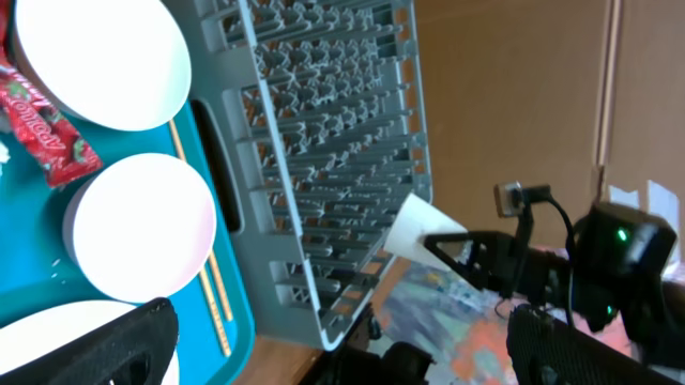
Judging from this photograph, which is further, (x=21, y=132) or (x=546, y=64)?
(x=546, y=64)

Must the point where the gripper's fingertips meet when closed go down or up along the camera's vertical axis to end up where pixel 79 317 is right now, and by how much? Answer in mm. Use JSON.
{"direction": "down", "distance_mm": 60}

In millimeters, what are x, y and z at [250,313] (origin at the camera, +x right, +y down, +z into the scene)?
(-113, 148, 425)

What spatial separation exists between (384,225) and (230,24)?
0.456 metres

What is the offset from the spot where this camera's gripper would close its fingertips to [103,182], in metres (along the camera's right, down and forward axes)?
(-0.175, -0.042, 0.157)

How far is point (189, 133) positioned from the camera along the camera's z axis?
35.0cm

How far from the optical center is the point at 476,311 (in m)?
1.037

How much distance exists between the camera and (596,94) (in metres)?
0.756

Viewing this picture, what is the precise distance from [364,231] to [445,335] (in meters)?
0.653

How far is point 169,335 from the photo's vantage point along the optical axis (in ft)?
0.300

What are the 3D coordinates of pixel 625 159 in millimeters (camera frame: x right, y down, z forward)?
(627, -75, 765)

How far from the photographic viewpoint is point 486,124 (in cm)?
88.3

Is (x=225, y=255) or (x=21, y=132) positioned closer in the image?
(x=21, y=132)

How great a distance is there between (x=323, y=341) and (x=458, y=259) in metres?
0.183

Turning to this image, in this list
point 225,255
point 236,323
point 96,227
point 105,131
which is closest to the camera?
point 96,227

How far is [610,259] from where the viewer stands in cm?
33.7

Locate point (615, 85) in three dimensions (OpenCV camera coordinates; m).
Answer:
(0.583, -0.232, 0.735)

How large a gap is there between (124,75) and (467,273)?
37.2cm

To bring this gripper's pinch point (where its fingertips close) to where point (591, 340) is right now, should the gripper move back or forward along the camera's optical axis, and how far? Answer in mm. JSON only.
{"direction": "back", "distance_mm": 25}

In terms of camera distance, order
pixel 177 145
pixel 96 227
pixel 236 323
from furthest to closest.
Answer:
pixel 236 323, pixel 177 145, pixel 96 227

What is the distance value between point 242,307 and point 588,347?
0.402 metres

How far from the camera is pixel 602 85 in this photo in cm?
74.7

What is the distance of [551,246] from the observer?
0.889 meters

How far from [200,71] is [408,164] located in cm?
53.0

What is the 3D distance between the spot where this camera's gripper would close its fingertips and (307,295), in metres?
0.321

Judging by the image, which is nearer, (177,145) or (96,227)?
(96,227)

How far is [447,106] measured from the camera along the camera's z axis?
91.6 centimetres
